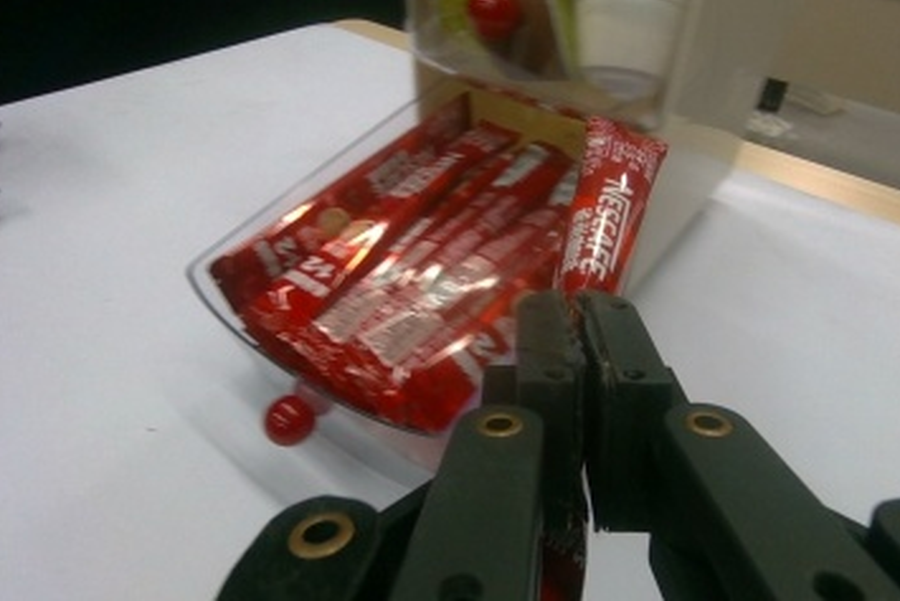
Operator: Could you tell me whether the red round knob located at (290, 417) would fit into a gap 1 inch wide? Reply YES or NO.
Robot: YES
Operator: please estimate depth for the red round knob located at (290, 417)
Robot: 18 centimetres
